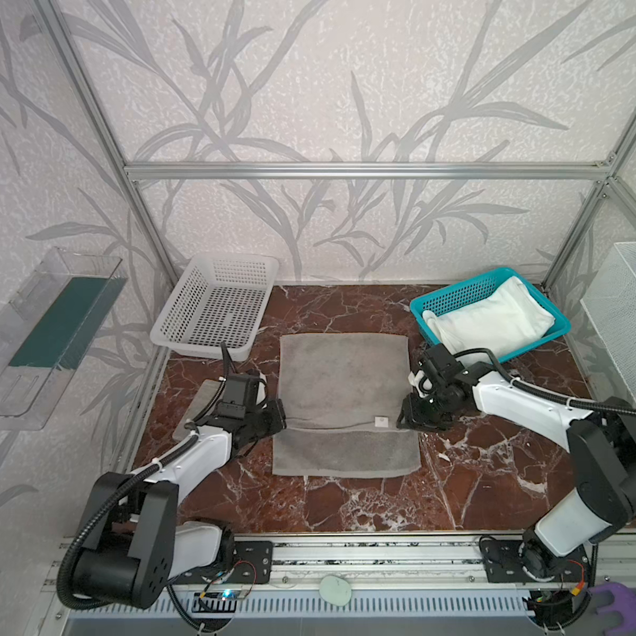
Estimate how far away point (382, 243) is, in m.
1.181
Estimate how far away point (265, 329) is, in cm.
114.1
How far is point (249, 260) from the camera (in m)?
1.189
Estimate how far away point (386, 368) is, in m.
1.032
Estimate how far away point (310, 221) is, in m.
1.118
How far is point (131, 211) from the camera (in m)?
1.035
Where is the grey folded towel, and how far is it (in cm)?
(341, 393), 98.5 cm
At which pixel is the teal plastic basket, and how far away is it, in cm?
(465, 292), 112.9 cm
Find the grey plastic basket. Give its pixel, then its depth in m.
(220, 300), 1.204 m
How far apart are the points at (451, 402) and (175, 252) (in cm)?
93.5
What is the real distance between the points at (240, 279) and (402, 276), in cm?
51.8
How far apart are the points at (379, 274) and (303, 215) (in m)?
0.322
